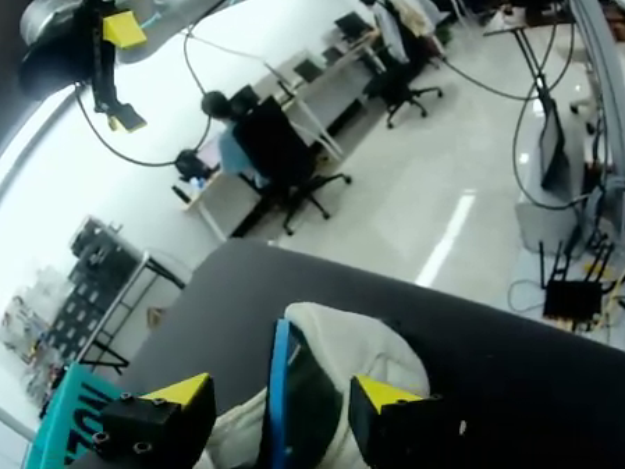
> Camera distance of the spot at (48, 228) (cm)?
Estimated at 199.2 cm.
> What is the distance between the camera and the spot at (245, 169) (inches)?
Estimated at 83.7 in.
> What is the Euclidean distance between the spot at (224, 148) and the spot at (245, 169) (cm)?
About 22.6 cm, straight-line.
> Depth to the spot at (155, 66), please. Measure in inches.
Maybe 94.8 in.
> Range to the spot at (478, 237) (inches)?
About 45.7 in.
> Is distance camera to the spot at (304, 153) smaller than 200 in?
yes
